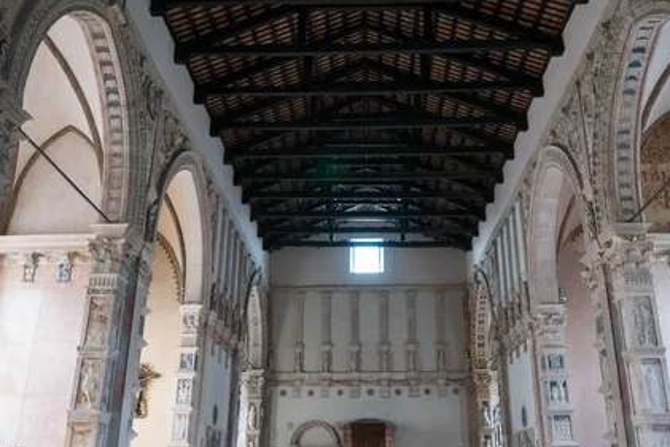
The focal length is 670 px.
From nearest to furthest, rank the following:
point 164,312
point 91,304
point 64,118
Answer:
1. point 91,304
2. point 64,118
3. point 164,312

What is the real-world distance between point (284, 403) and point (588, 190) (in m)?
16.8

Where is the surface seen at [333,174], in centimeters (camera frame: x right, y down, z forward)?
(-5, -167, 2245)

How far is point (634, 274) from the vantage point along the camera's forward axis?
10.7 meters

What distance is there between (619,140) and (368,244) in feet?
52.7

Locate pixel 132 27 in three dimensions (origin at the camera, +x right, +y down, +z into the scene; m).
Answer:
(-3.53, -3.43, 11.67)

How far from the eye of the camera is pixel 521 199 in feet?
56.7

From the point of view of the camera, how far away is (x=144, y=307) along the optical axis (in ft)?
40.6

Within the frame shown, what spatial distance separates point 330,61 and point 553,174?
639 centimetres

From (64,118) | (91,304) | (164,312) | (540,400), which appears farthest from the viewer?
(164,312)

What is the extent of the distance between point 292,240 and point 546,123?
1380 centimetres

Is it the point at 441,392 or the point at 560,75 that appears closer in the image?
the point at 560,75

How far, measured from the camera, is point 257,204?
23201 mm

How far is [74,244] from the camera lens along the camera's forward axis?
13019 mm

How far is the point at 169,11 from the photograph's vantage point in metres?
13.3

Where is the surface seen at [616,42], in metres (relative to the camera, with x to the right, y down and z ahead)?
(4.65, -2.99, 10.82)

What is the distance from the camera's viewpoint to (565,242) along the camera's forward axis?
20494 millimetres

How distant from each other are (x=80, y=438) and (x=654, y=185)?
453 inches

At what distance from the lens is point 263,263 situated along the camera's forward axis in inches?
1018

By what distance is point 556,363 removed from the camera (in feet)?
51.0

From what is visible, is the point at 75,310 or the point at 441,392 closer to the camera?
the point at 75,310

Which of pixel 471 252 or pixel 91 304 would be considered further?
pixel 471 252

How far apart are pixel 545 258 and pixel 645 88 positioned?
590 cm
